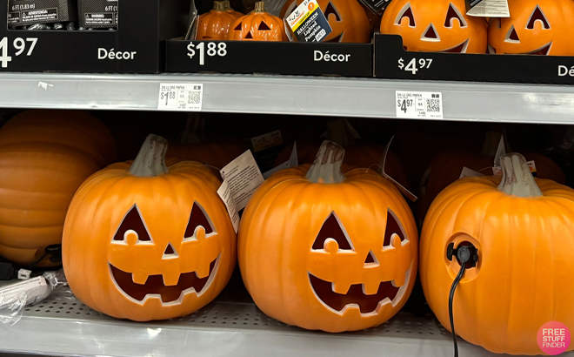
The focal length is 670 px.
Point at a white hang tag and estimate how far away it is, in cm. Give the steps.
Pixel: (392, 179)
Endpoints: (383, 152), (412, 201)
Span in the image = sqrt((412 - 383)^2 + (201 - 152)^2) = 57 px
True span: about 8.1 cm
Depth = focal length * true span / span in the image = 670 * 8.1 / 57 = 95.2 cm
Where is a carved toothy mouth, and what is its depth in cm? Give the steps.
Pixel: (161, 287)
Endpoints: (116, 286), (210, 283)
Span in the image = sqrt((210 - 116)^2 + (286 - 283)^2) = 94 px
True span: about 11.9 cm
Depth = focal length * true span / span in the image = 670 * 11.9 / 94 = 84.8 cm
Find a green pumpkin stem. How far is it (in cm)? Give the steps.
Pixel: (517, 177)
Endpoints: (504, 155), (529, 196)
Span in the image = sqrt((529 - 504)^2 + (196 - 155)^2) = 48 px
True span: about 5.8 cm
Depth = focal length * true span / span in the image = 670 * 5.8 / 48 = 81.0 cm
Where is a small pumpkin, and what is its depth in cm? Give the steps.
Pixel: (329, 245)
Endpoints: (245, 209), (412, 284)
Span in the image = sqrt((412 - 245)^2 + (284 - 209)^2) = 183 px
True span: about 22.5 cm
Depth = focal length * true span / span in the image = 670 * 22.5 / 183 = 82.4 cm
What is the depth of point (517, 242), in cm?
76.8
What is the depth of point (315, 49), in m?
0.81
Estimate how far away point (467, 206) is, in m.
0.80
